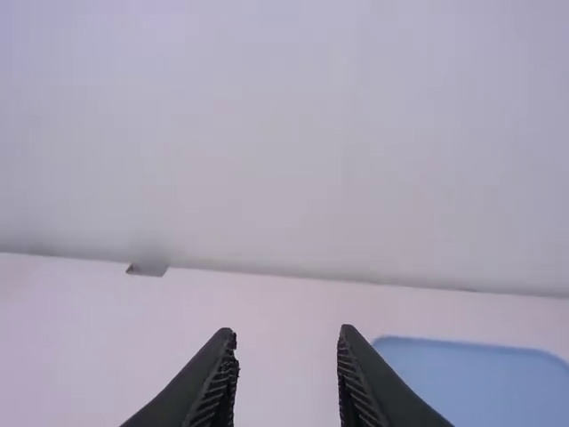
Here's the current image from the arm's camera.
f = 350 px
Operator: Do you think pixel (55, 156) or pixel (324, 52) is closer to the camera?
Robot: Pixel (324, 52).
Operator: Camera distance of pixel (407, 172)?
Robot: 0.543 metres.
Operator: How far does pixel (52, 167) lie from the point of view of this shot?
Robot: 0.567 metres.
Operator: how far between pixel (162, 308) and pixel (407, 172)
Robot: 0.425 metres.
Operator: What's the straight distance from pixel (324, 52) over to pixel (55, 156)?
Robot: 0.450 metres.
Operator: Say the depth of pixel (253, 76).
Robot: 0.493 metres.
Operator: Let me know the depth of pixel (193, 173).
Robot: 0.560 metres.
